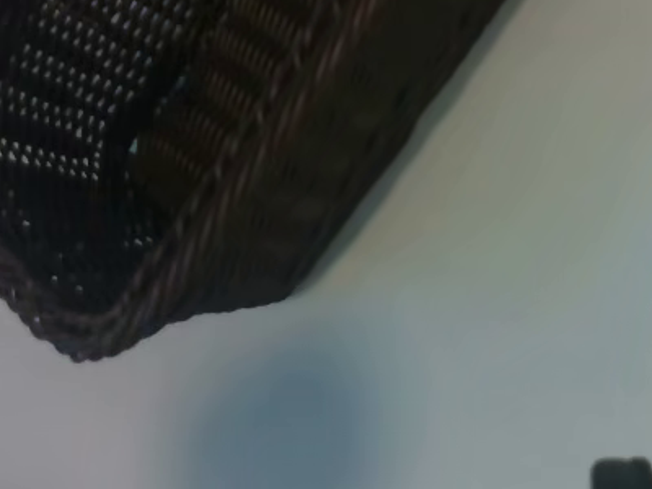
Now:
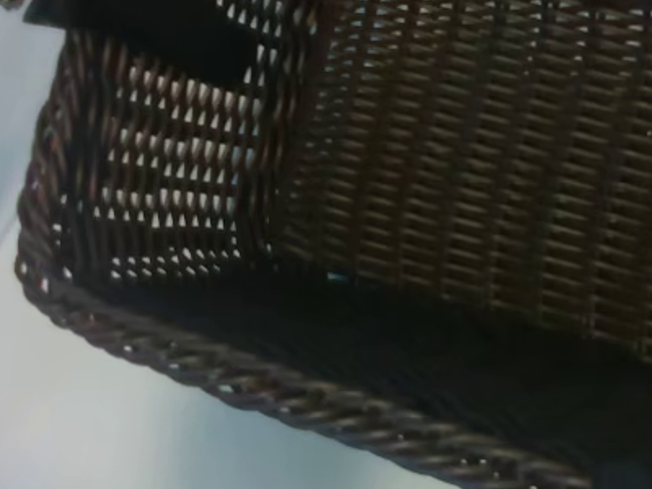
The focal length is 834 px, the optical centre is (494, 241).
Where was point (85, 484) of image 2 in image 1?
out of view
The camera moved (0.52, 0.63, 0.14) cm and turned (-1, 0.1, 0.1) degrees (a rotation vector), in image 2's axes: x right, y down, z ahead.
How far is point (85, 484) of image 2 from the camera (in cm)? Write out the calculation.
Match in image 1: out of view, so can't triangulate
Estimated depth ≈ 41.9 cm
